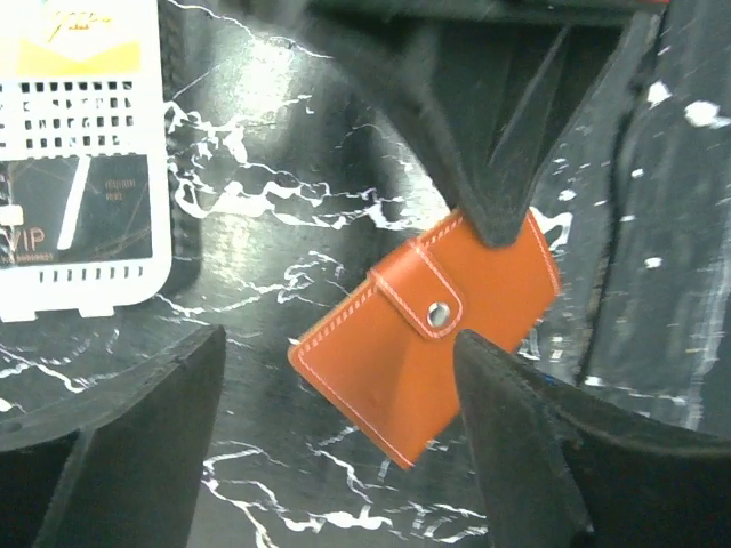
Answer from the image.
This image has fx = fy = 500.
<question>Relative to the point at column 497, row 459, how far back does the point at column 637, row 144 sit in inches?</question>
<answer>It's 7.3 in deeper.</answer>
<question>Please report the distance between the lens and the point at column 5, row 162. [inches]</question>
<answer>Approximately 9.4 in.</answer>
<question>Find which of the point at column 607, row 143 and the point at column 556, row 518 lies farther from the camera.</question>
<answer>The point at column 607, row 143 is deeper.</answer>
<question>How far does the point at column 336, row 252 lie from the point of view of this shot in inches?</question>
<answer>I'd say 10.6 in.</answer>
<question>What's the range from the camera to the point at column 157, row 51 in inches?</question>
<answer>8.6 in from the camera.</answer>
